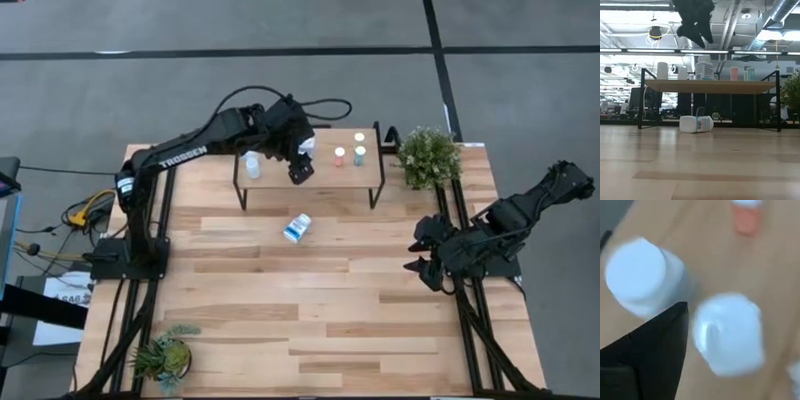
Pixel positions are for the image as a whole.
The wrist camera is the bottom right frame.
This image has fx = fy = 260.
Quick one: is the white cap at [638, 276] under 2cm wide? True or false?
false
